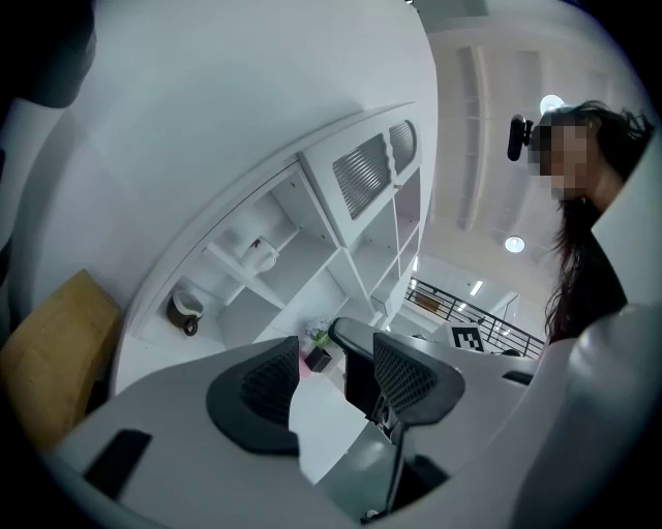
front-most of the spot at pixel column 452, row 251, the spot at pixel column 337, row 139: The spot at pixel column 337, row 139
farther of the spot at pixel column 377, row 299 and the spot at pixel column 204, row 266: The spot at pixel column 377, row 299
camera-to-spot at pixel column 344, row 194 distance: 16 inches
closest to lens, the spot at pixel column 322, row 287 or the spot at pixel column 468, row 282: The spot at pixel column 322, row 287
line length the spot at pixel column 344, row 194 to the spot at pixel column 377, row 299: 24 inches
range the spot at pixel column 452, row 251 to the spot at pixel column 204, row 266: 279 inches
